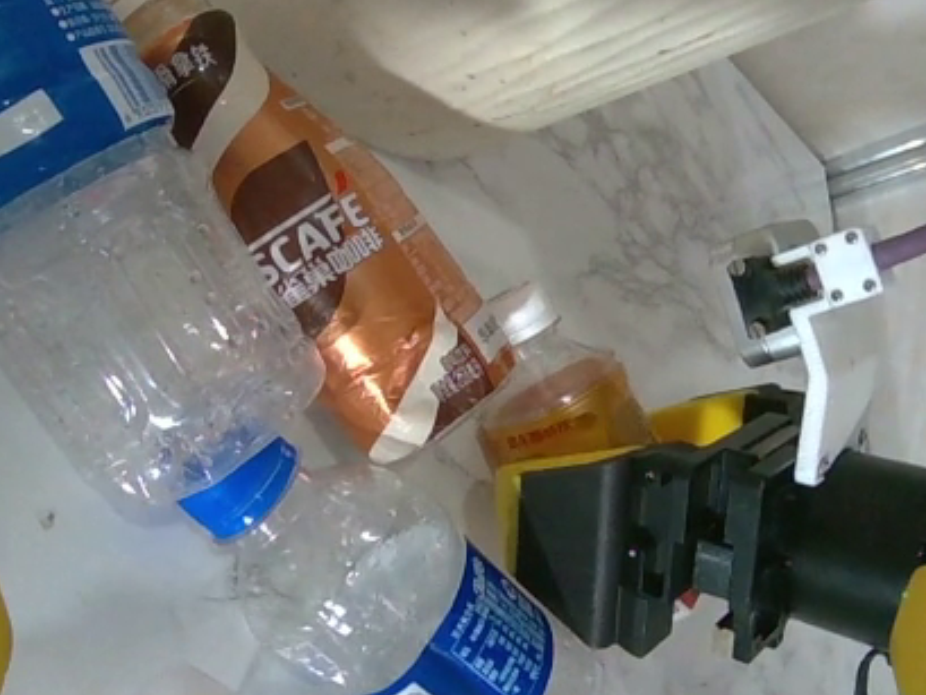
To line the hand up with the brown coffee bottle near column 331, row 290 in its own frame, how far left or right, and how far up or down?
It's 1.3 in left and 1.3 in down.
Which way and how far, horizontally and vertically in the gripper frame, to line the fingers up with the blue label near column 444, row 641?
Move 0.1 in left and 4.4 in down.
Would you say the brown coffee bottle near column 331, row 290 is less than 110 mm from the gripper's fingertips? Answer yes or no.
no
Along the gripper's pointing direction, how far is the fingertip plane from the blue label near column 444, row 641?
That'd be 3.7 in.
